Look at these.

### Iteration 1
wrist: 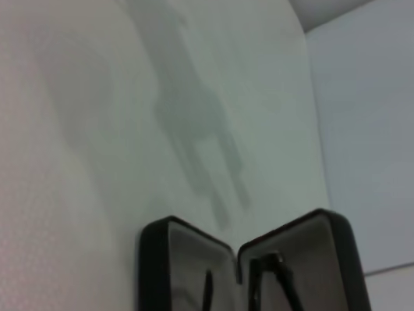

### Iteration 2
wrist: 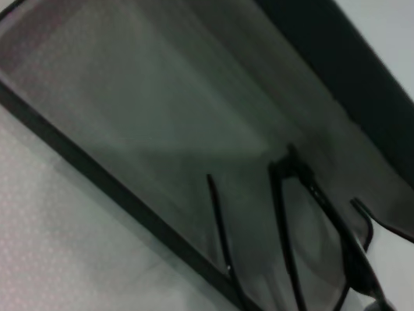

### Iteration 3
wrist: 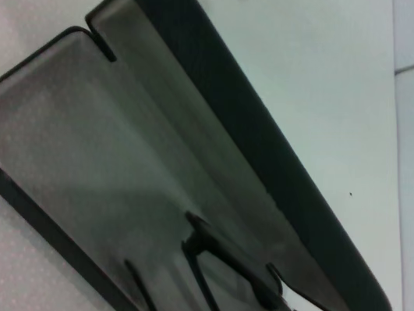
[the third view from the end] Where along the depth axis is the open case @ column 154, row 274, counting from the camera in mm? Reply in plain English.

The open case @ column 154, row 274 has a depth from the camera of 203 millimeters.

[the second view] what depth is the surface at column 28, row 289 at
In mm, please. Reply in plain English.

The surface at column 28, row 289 appears at a camera distance of 148 millimeters.

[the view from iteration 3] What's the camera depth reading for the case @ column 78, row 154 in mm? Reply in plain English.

The camera is separated from the case @ column 78, row 154 by 194 millimeters.

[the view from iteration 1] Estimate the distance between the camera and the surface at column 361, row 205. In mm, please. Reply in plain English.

The depth at the surface at column 361, row 205 is 483 millimeters.

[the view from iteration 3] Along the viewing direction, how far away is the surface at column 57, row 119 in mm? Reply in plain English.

The estimated depth of the surface at column 57, row 119 from the camera is 190 millimeters.

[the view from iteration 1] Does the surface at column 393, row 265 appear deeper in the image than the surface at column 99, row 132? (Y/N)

Y

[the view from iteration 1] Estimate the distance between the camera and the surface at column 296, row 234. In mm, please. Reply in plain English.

Relative to the camera, the surface at column 296, row 234 sits at a depth of 234 millimeters.

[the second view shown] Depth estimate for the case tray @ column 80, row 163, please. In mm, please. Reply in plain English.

The estimated depth of the case tray @ column 80, row 163 from the camera is 160 millimeters.

